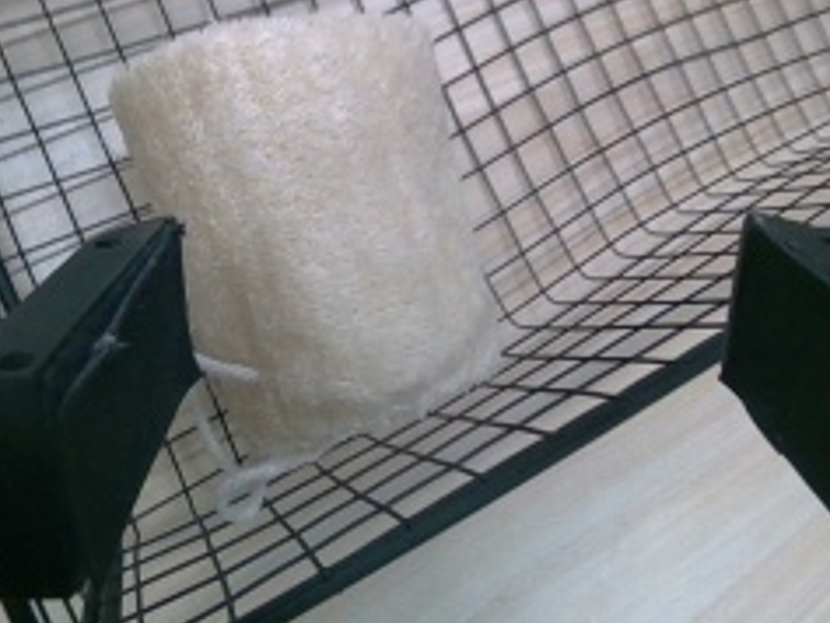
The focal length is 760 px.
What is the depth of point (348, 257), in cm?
13.2
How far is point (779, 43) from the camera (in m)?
0.258
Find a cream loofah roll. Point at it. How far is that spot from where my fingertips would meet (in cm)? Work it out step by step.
Where the fingertips would meet: at (450, 264), depth ≈ 11.4 cm
Cream loofah roll: at (299, 222), depth ≈ 13.1 cm
Ahead = object depth − fingertip depth = 13.1 − 11.4 = 1.7 cm
Right of the fingertips ≈ -2.4 cm
Down from the fingertips ≈ -0.6 cm
Distance = √(ahead² + right² + down²) = √(1.7² + (-2.4)² + (-0.6)²) = 3.0 cm
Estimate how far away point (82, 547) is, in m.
0.068
